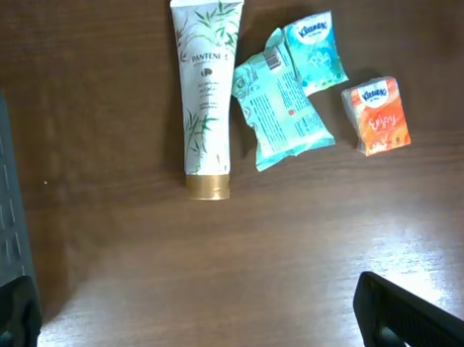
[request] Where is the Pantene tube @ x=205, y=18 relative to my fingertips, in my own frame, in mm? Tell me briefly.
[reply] The Pantene tube @ x=205, y=18 is 7 mm right, 75 mm up and 295 mm forward.
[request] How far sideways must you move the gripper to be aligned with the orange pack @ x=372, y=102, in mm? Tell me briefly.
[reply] Around 183 mm right.
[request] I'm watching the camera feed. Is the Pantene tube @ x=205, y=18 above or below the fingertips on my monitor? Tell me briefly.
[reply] The Pantene tube @ x=205, y=18 appears above the fingertips in the photo.
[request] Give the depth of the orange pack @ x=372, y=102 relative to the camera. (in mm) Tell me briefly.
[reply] I'd say 336 mm.
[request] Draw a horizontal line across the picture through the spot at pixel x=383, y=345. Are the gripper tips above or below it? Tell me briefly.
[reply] The gripper tips appear above the spot at pixel x=383, y=345 in the picture.
